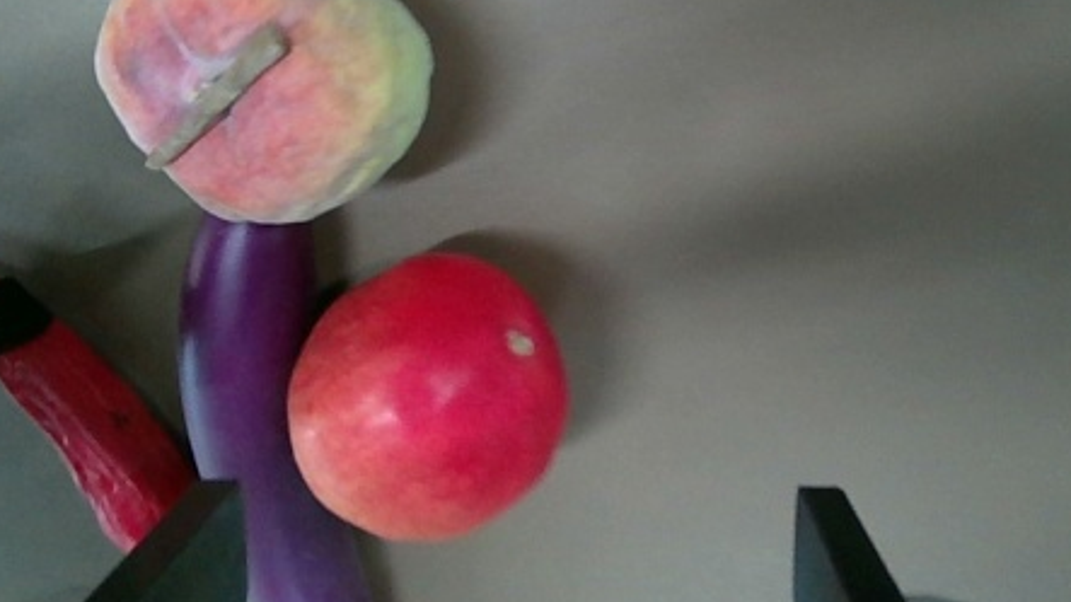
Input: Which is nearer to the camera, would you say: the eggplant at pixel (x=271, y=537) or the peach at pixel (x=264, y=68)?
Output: The peach.
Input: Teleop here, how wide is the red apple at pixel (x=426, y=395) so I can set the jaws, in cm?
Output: Approx. 8 cm.
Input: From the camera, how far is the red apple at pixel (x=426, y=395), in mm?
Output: Approx. 237 mm.
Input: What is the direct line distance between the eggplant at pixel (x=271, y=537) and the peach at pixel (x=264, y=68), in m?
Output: Approx. 0.16 m.
